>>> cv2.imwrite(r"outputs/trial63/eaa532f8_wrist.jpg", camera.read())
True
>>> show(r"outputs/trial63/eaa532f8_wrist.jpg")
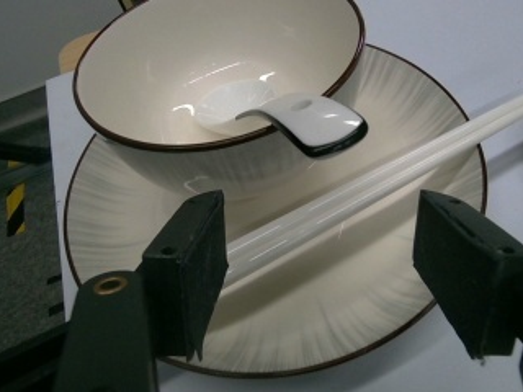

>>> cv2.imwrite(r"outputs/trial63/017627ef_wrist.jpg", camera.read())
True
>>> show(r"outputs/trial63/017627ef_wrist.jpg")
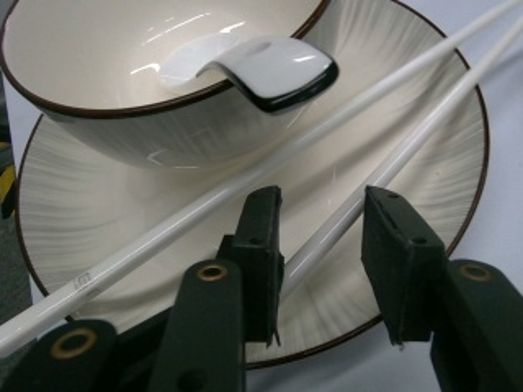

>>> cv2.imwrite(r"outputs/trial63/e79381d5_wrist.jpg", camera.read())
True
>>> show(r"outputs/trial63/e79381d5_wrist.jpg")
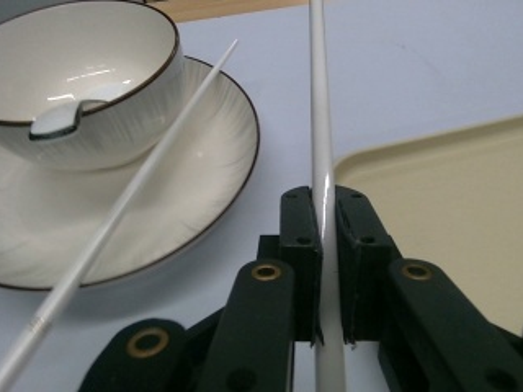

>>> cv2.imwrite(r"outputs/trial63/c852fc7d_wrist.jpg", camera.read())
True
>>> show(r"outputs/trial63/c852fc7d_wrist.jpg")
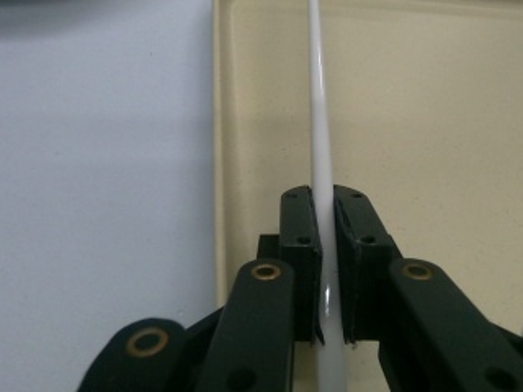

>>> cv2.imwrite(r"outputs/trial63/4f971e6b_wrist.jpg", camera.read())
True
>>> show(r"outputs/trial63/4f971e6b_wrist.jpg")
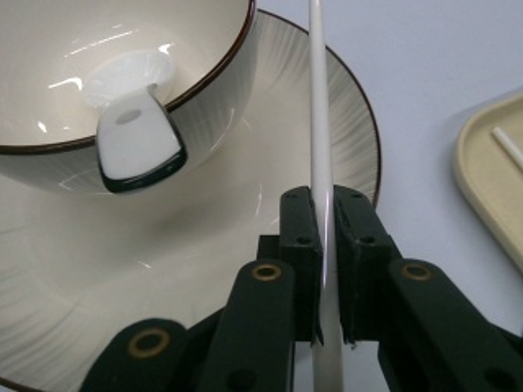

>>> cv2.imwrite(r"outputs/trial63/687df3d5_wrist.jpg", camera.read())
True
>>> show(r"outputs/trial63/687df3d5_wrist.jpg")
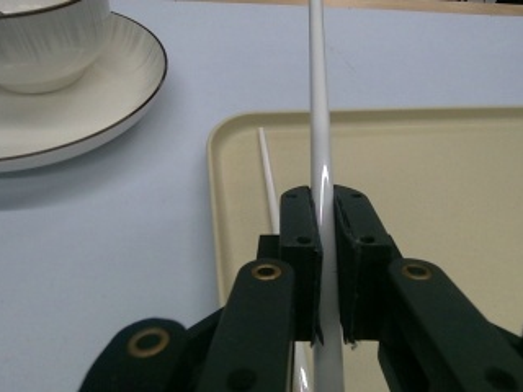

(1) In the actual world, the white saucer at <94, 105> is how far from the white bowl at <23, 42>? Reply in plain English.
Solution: Close to 5.8 centimetres.
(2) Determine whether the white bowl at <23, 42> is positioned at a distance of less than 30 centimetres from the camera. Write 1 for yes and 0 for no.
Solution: 1
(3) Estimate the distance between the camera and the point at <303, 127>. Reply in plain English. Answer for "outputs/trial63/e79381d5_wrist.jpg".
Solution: It's 25.3 centimetres away.
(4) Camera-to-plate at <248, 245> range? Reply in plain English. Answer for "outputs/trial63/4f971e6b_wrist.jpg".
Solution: Around 14.9 centimetres.
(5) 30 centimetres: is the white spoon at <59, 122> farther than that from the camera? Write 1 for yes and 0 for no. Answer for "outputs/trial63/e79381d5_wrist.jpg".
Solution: 0
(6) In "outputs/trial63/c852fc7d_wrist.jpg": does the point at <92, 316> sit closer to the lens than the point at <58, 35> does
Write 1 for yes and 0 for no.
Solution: 1
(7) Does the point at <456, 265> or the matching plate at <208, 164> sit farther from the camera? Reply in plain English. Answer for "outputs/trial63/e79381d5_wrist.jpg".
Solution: It would be the matching plate at <208, 164>.
